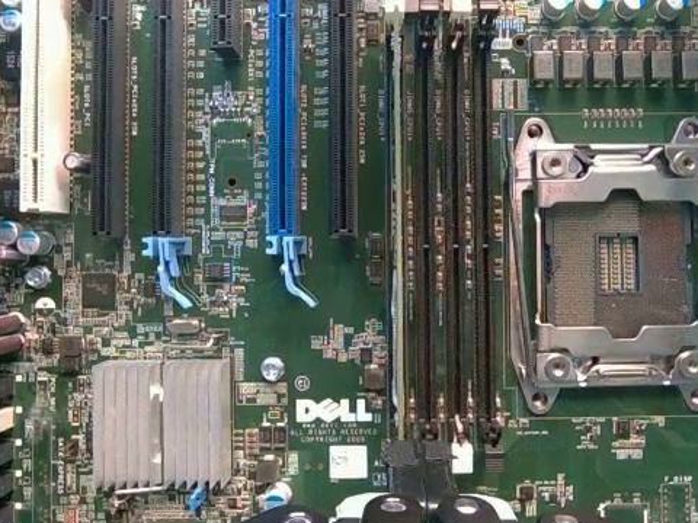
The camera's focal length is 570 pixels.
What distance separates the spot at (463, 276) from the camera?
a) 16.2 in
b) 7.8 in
b)
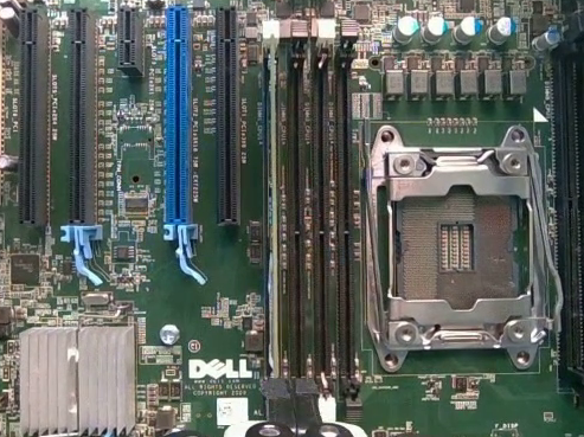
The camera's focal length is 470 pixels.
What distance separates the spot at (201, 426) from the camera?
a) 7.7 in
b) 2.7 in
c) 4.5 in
a)
